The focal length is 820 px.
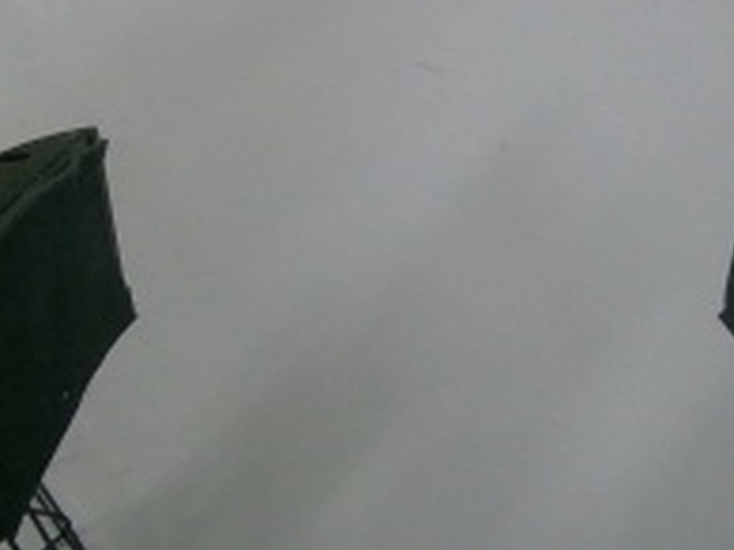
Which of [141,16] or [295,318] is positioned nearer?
[295,318]

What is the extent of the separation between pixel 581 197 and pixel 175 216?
0.08 meters

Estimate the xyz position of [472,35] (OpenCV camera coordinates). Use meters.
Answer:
(0.023, -0.052, 0.176)

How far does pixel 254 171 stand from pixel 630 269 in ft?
0.25

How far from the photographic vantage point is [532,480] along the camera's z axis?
14.6 centimetres

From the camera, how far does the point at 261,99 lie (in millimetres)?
171

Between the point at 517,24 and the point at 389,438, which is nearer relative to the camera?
the point at 389,438

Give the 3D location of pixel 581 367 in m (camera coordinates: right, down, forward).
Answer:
(0.040, 0.017, 0.153)

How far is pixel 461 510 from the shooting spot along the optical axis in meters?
0.14

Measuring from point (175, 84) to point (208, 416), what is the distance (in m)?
0.07

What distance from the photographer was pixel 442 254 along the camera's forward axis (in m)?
0.16

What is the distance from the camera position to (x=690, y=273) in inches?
6.27

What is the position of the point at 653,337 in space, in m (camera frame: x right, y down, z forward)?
(0.054, 0.012, 0.155)

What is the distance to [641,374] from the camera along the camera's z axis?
0.500 ft

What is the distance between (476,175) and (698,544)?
8.0cm

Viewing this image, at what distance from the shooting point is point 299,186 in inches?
6.48

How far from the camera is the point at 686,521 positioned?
144 mm

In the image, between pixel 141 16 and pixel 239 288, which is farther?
pixel 141 16

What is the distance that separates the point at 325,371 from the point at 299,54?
0.227ft

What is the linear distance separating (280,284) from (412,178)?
34mm

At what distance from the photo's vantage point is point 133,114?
170 millimetres
